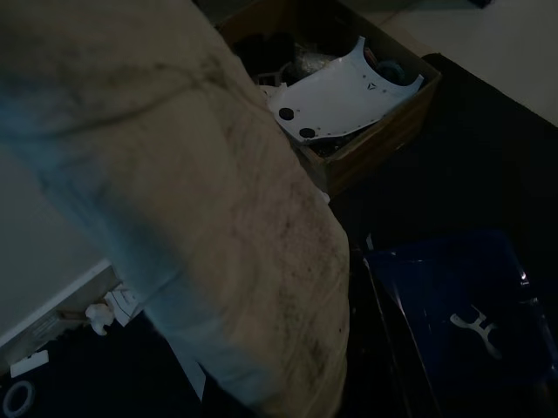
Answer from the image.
Need depth of the surface at [303, 15] from the camera. Use centimetres. Round it.
Depth: 83 centimetres.
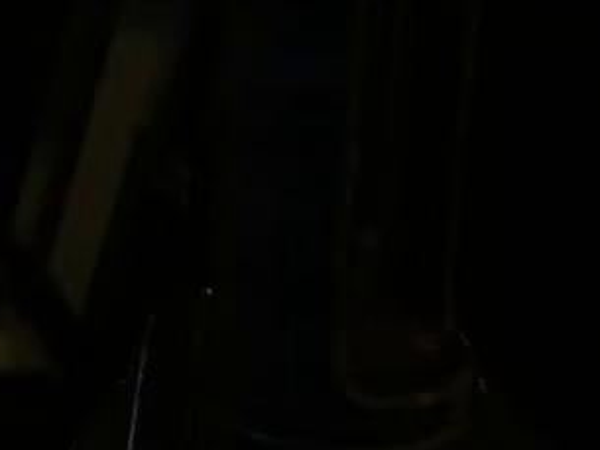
Need depth of the surface at [355, 352] from the camera. Use centimetres. Round it.
Depth: 6 centimetres.
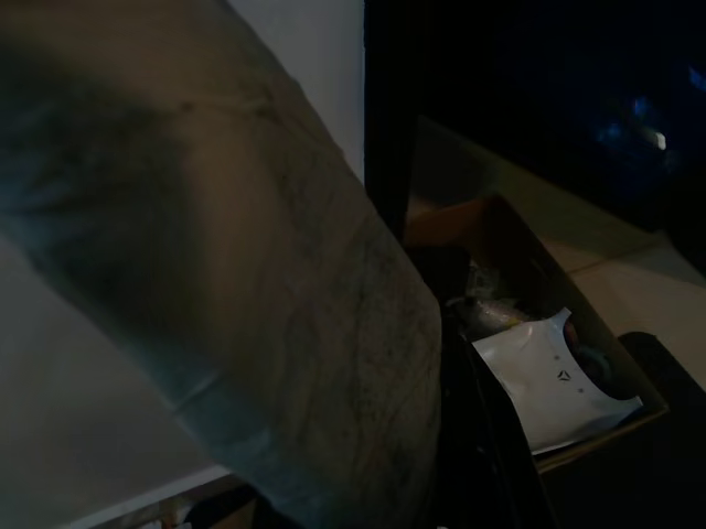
Need depth of the surface at [525, 364] from the camera. Use centimetres. Round it.
Depth: 64 centimetres.
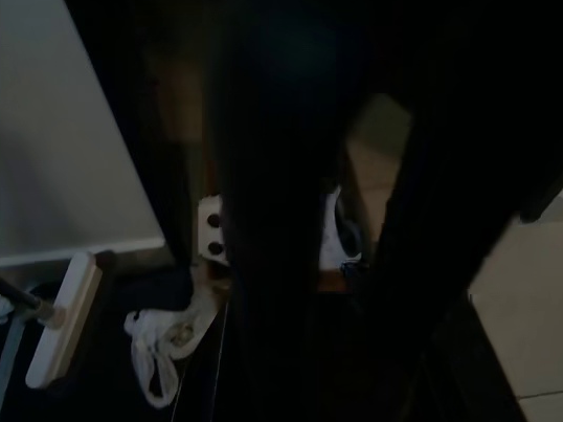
Need depth of the surface at [308, 20] from the camera. Use centimetres. Round it.
Depth: 10 centimetres.
